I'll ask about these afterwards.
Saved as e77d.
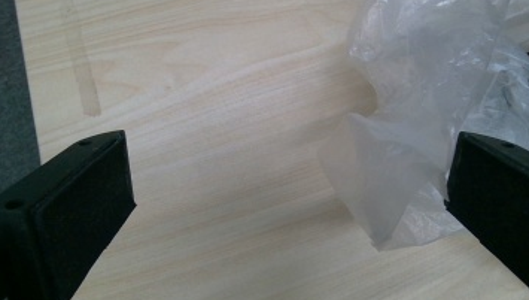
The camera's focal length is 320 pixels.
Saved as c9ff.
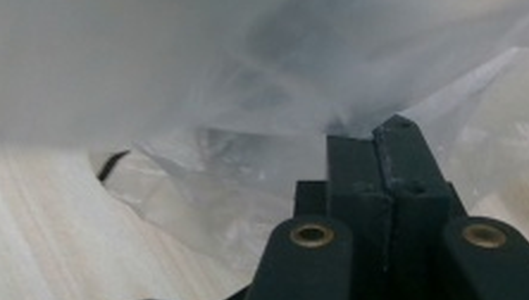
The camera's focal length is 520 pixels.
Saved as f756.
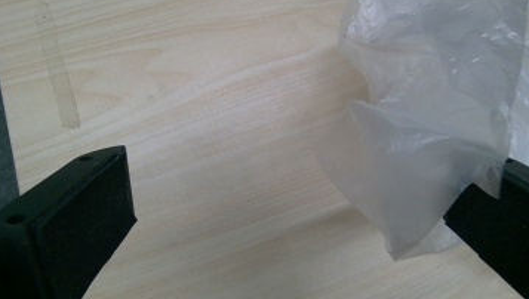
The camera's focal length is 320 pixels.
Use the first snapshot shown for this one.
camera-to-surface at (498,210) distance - 7.6 centimetres
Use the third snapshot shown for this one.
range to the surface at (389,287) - 15.4 centimetres
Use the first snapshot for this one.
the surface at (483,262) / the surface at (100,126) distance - 21.8 centimetres
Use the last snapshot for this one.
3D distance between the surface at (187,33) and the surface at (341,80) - 9.5 centimetres
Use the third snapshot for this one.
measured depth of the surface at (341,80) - 18.7 centimetres
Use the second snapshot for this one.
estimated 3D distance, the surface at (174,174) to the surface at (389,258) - 10.3 centimetres
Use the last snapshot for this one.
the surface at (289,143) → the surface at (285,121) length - 1.3 centimetres
